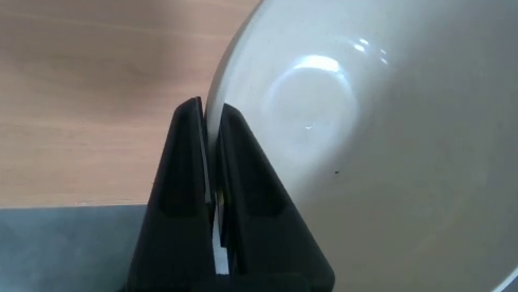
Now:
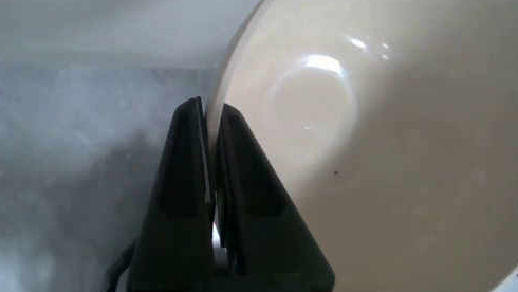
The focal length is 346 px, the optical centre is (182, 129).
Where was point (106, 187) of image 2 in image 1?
[84, 277]
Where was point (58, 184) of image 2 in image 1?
[43, 276]
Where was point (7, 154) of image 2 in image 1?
[0, 253]
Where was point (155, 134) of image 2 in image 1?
[127, 229]
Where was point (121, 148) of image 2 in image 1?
[97, 242]
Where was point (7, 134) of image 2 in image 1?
[0, 236]
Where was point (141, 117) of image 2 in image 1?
[114, 215]
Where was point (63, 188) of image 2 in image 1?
[47, 280]
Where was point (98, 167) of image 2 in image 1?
[78, 260]
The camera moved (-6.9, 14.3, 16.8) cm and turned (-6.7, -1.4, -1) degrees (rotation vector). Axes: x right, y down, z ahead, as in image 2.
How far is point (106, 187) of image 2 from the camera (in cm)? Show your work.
Match in image 1: (84, 277)
Lens distortion: small
With the camera's turn undone = (84, 277) rotated by (6.7, 1.4, 1) degrees = (95, 229)
Parallax in y = 229 − 187 = 42 px
Pixels from centre = 229 − 129 = 100 px
Depth = (focal length × move down − pixels from centre × move ahead) ÷ parallax = (346 × 14.3 − 100 × 16.8) ÷ 42 = (4947.8 − 1680) ÷ 42 = 3267.8 ÷ 42 = 77.8 cm
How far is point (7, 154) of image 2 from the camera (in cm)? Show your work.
Match in image 1: (0, 253)
Lens distortion: small
With the camera's turn undone = (0, 253) rotated by (6.7, 1.4, 1) degrees = (15, 205)
Parallax in y = 205 − 154 = 51 px
Pixels from centre = 205 − 129 = 76 px
Depth = (focal length × move down − pixels from centre × move ahead) ÷ parallax = (346 × 14.3 − 76 × 16.8) ÷ 51 = (4947.8 − 1276.8) ÷ 51 = 3671 ÷ 51 = 72.0 cm
